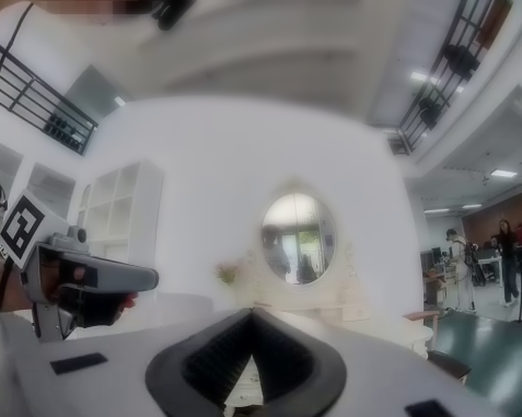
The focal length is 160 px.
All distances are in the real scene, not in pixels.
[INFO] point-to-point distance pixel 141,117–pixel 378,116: 18 feet
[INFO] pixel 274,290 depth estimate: 3 feet
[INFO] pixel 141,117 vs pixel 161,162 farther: pixel 141,117
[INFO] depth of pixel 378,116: 13 feet
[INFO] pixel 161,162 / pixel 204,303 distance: 4 feet
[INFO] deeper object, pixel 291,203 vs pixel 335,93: pixel 335,93
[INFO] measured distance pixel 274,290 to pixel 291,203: 2 feet
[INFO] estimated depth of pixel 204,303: 3 feet
